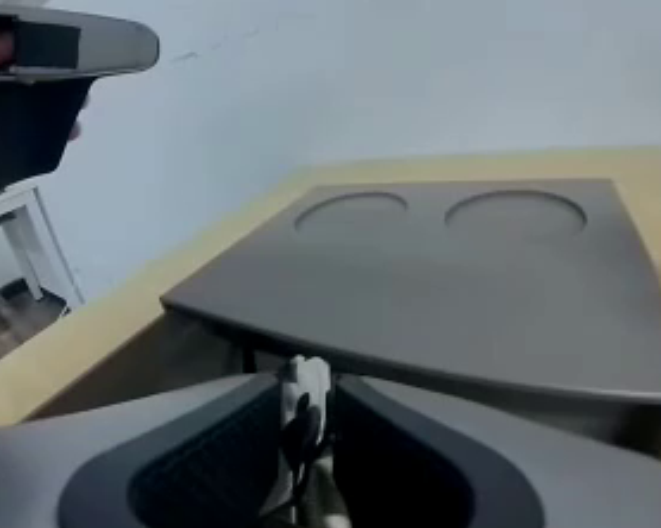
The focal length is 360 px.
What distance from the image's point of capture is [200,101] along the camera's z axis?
660 millimetres

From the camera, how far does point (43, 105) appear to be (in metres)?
0.152

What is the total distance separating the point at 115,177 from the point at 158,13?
53.4cm

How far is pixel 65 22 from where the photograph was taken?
0.117 metres

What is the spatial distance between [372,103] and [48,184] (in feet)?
4.910

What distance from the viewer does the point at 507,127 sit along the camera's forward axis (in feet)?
1.434

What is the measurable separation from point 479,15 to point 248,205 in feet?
1.307

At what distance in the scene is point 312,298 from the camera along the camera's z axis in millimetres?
173

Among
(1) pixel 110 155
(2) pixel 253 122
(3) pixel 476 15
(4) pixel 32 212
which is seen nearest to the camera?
(3) pixel 476 15

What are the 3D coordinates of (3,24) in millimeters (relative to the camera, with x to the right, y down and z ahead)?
(-142, -98, 99)

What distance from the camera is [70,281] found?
1580 millimetres

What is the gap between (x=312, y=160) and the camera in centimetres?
61.1

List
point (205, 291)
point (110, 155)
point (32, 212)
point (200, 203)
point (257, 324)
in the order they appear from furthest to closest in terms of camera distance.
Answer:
1. point (32, 212)
2. point (110, 155)
3. point (200, 203)
4. point (205, 291)
5. point (257, 324)

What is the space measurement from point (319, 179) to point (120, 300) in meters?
0.329

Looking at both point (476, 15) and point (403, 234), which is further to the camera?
point (476, 15)

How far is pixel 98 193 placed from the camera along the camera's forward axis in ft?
3.484

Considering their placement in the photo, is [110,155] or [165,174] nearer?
[165,174]

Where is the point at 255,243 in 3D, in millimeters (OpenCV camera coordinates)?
(-50, -13, 237)

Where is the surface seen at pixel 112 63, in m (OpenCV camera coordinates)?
(-0.109, -0.098, 0.144)

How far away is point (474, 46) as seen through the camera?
0.403 metres

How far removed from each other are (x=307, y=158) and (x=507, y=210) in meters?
0.468

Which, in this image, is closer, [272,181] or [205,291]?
[205,291]

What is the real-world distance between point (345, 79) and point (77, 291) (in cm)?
178.0
